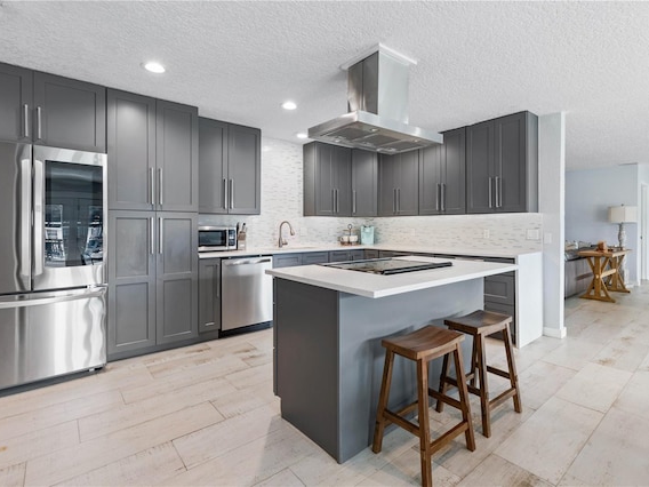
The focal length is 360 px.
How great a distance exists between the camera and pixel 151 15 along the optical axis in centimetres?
214

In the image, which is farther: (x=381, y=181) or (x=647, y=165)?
(x=647, y=165)

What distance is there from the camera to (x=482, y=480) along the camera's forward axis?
1702 millimetres

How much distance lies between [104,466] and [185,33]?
2523 millimetres

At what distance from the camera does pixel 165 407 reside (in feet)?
8.10

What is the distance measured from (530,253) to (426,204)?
1509mm

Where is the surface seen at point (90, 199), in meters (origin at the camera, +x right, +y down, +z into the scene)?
(-1.90, -0.36, 3.02)

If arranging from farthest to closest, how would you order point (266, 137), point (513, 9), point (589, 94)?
point (266, 137)
point (589, 94)
point (513, 9)

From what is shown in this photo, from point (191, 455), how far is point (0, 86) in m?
2.93

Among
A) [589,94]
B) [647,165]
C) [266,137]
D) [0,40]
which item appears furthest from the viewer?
[647,165]

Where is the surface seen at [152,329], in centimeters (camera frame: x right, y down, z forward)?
(-161, 81, 345)

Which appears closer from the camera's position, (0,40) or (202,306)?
(0,40)

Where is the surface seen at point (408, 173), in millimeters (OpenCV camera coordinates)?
(1196, -996, 5069)

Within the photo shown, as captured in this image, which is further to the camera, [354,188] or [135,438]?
[354,188]

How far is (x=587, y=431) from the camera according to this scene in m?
2.08

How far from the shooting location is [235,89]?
323 cm

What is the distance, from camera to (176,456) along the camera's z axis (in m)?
1.94

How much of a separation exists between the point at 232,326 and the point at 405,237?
291 centimetres

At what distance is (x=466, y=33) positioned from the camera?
2240 millimetres

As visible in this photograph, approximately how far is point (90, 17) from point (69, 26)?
0.72ft

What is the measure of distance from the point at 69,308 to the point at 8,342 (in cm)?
41

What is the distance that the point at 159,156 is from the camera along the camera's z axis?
11.4ft

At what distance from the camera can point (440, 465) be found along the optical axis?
5.95 ft
